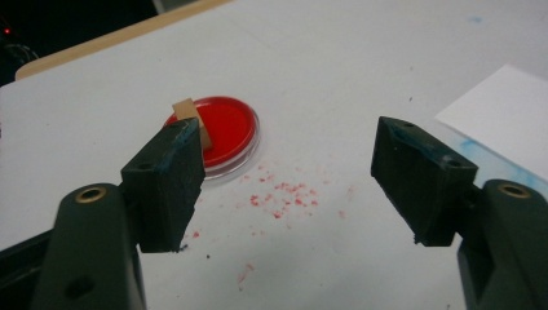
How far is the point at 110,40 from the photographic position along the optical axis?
407 millimetres

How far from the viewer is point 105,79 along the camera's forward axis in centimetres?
30.8

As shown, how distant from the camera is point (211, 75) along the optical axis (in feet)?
0.948

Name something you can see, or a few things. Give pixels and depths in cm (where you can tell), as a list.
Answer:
- dish [229, 129]: 21.4 cm
- block [188, 111]

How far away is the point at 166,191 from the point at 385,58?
0.262 m

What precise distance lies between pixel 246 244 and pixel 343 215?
62mm

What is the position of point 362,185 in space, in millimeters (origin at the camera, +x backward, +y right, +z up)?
(-185, 59, -20)

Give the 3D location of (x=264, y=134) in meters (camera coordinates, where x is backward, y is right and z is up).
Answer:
(-0.225, -0.007, 0.016)

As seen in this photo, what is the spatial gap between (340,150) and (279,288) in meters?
0.105

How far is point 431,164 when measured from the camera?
0.079 m

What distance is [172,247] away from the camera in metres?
0.079

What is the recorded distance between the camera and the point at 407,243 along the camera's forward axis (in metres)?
0.158

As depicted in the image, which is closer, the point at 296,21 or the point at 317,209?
the point at 317,209

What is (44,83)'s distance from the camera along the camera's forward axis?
32.0 centimetres

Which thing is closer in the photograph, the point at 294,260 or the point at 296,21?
the point at 294,260

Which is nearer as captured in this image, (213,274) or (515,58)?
(213,274)

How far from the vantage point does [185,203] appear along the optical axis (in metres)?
0.089

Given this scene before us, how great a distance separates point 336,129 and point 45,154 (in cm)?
24.8
